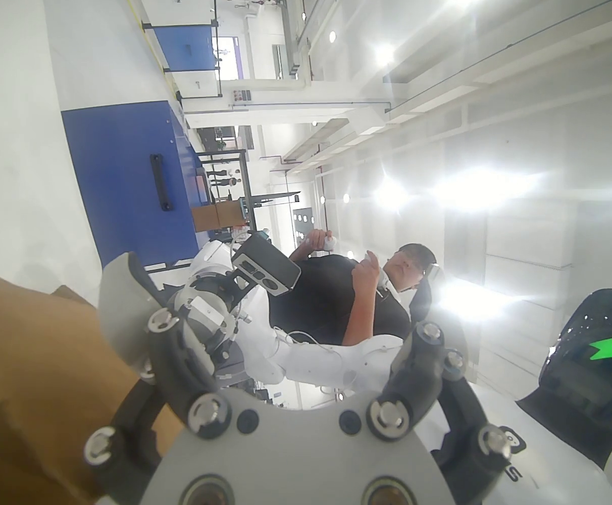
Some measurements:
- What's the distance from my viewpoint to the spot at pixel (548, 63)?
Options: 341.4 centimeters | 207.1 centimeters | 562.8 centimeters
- 341.4 centimeters
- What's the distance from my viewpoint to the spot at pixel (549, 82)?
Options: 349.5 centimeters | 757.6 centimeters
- 349.5 centimeters
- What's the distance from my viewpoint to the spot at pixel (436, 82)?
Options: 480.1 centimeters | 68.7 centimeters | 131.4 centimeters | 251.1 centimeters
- 480.1 centimeters
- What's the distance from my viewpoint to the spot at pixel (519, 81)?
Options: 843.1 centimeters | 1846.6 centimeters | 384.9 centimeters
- 384.9 centimeters
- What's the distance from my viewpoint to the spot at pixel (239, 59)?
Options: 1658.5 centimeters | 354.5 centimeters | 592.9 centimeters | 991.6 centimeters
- 592.9 centimeters
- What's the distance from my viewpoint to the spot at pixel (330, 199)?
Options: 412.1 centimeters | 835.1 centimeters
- 835.1 centimeters
